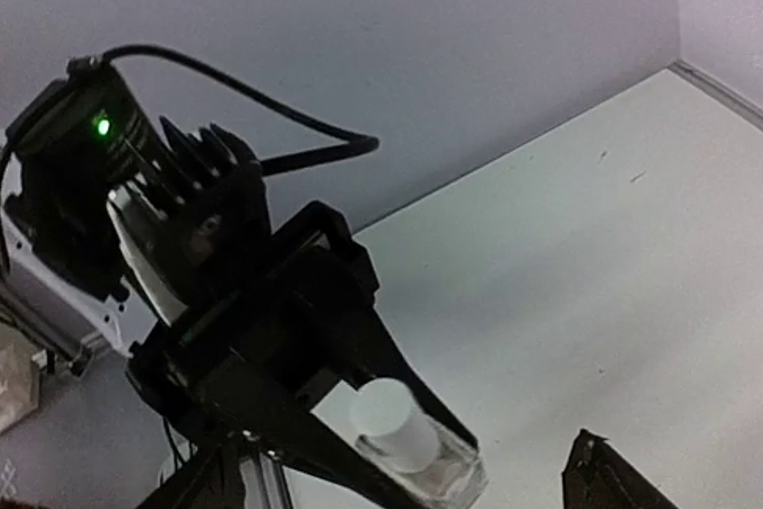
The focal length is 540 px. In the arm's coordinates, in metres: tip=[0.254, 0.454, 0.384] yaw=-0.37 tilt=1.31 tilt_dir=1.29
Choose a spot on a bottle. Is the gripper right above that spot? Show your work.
Bottle: pixel (415, 440)
Spot straight below the gripper: below the picture
Error right in the picture ≈ -0.010 m
Error up in the picture ≈ 0.020 m
Picture right, in the arm's axes = (cos(yaw), sin(yaw)) = (cos(-0.37), sin(-0.37)) = (0.932, -0.362)
Picture up, in the arm's axes = (-sin(yaw), cos(yaw)) = (0.362, 0.932)
Move = error right × picture right + error up × picture up = -0.010 × (0.932, -0.362) + 0.020 × (0.362, 0.932) = (-0.002, 0.022) m
New position = tip + move = (0.254, 0.454) + (-0.002, 0.022) = (0.252, 0.476) m
Distance to move = √((-0.002)² + 0.022²) = 0.022 m
Lined up (within 0.02 m)? 0.022 ≥ 0.02, so no
